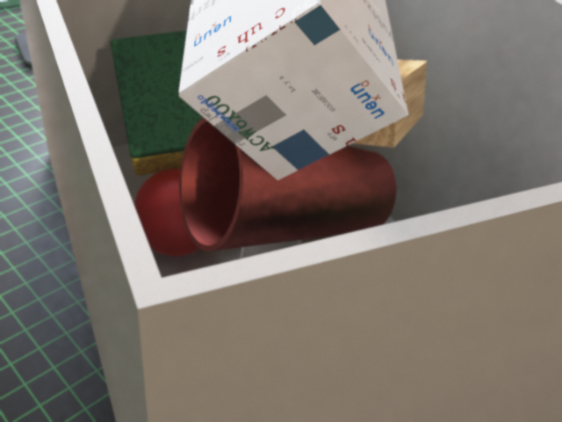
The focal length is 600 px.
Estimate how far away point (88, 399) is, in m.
0.359
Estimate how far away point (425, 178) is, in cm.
45.4
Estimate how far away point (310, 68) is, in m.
0.234
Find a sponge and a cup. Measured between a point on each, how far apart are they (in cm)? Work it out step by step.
Sponge: at (154, 99), depth ~ 42.5 cm
Cup: at (276, 204), depth ~ 28.8 cm
Gap across the image ~ 11.5 cm
Depth gap = 42.5 - 28.8 = 13.7 cm
Total distance = sqrt(gap across the image**2 + depth gap**2) = sqrt(11.5**2 + 13.7**2) = 17.9 cm
